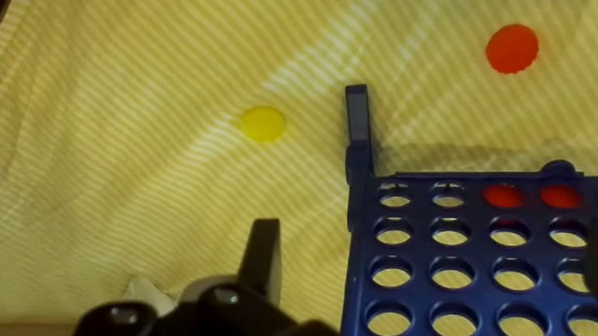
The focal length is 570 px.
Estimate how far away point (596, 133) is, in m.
0.382
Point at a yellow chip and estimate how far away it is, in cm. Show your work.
Position in the image: (263, 125)
Edges: (243, 111), (282, 135)
Size in pixels = √((282 - 243)² + (135 - 111)²) = 46 px
Real size ≈ 3.3 cm
Distance from the camera = focal length × real size / size in pixels = 570 × 3.3 / 46 = 40.9 cm
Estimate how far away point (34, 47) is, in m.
0.397
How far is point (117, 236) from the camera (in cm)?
49.8
